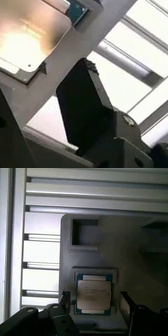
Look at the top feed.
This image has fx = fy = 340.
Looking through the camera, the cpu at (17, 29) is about 16 cm away.
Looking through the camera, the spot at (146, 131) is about 25 cm away.
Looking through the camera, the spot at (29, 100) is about 21 cm away.
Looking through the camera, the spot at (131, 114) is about 24 cm away.
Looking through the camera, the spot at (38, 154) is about 9 cm away.
